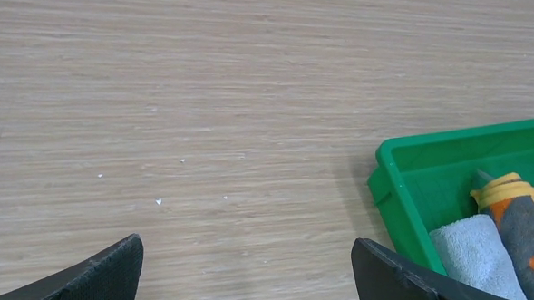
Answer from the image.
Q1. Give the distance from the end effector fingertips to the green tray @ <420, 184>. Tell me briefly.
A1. About 0.330 meters.

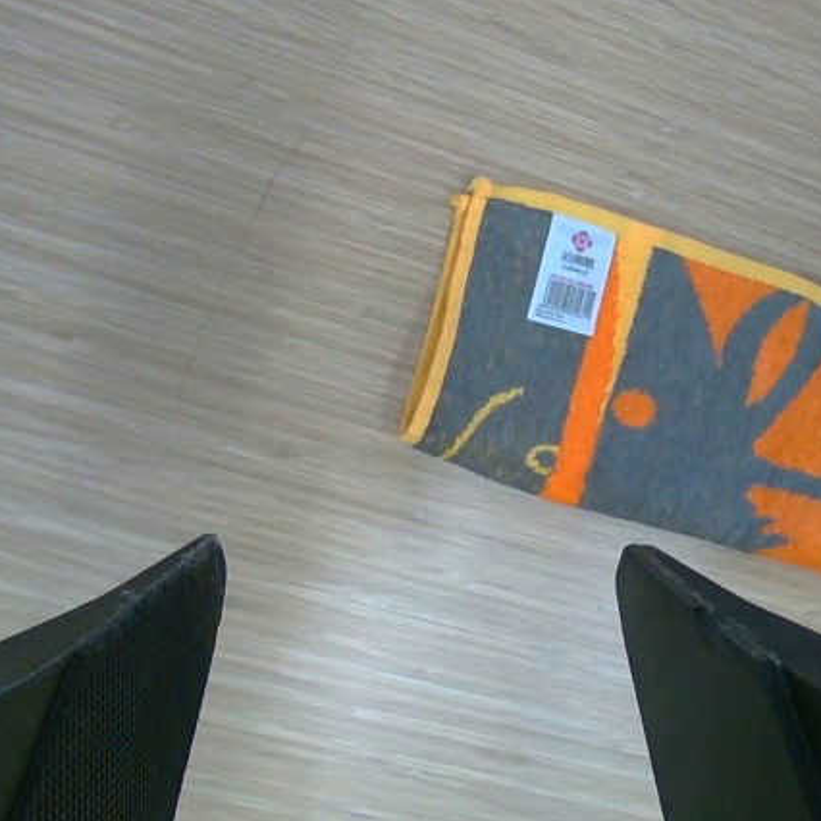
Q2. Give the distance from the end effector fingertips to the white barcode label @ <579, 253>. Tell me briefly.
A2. About 0.222 meters.

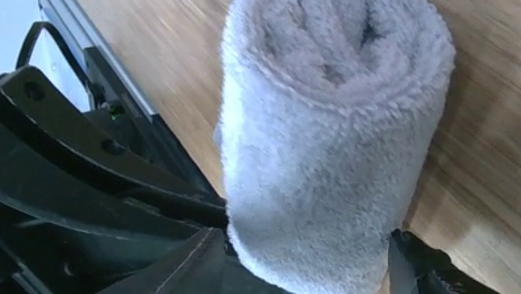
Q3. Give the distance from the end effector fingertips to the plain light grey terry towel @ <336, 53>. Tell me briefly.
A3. About 0.054 meters.

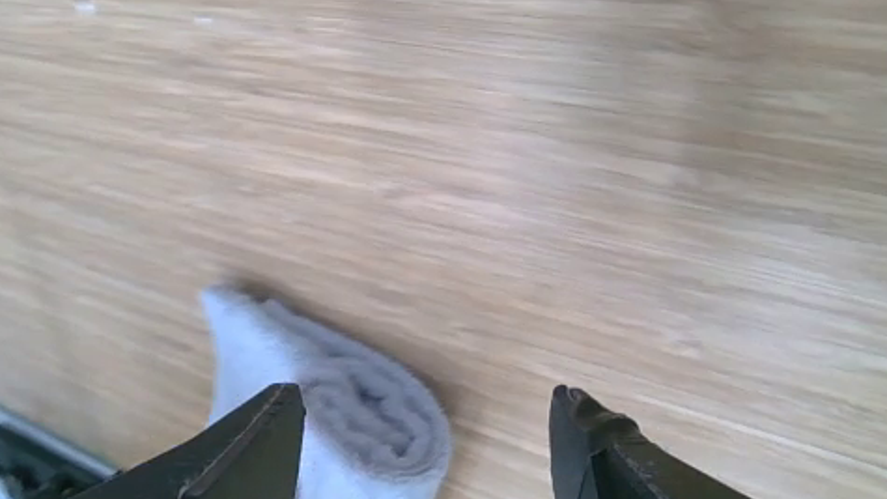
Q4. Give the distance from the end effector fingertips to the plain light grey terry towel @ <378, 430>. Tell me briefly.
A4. About 0.113 meters.

